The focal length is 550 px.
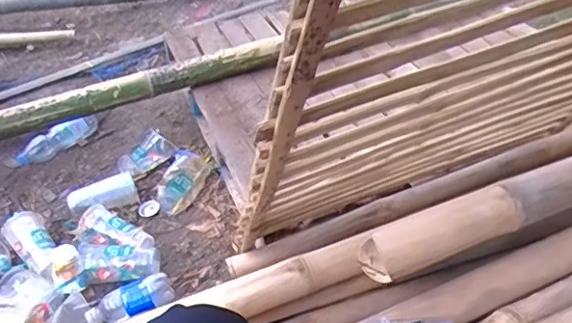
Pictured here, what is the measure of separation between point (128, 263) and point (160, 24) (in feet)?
4.059

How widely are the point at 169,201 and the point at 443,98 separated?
0.743 metres

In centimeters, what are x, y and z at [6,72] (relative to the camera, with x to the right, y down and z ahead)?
(-84.2, -26.6, 166.2)

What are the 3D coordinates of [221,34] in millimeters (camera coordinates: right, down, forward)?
(-199, -395, 1717)

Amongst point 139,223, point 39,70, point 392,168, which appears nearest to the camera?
point 392,168

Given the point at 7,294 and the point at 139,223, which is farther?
the point at 139,223

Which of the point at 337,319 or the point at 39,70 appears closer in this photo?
the point at 337,319

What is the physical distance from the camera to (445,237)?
2.783 feet

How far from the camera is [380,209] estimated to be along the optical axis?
3.488 feet

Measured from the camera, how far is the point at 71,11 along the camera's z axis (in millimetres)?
2011

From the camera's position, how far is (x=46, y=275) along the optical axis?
1080mm

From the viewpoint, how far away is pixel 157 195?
4.236ft

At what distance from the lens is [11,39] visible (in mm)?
1799

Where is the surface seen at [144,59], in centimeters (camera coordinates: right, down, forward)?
(-47.1, -34.1, 184.3)

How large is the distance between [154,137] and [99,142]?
0.535ft

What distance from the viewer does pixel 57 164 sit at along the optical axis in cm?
137.8

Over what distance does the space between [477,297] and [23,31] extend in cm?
170.7

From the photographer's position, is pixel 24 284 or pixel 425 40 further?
pixel 24 284

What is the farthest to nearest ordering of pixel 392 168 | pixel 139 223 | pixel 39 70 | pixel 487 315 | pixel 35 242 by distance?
pixel 39 70 → pixel 139 223 → pixel 35 242 → pixel 392 168 → pixel 487 315

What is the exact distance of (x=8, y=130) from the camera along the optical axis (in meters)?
1.262

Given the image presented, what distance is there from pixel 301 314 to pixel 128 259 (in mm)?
376

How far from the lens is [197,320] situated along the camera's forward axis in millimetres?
418

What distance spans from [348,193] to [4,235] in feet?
2.308
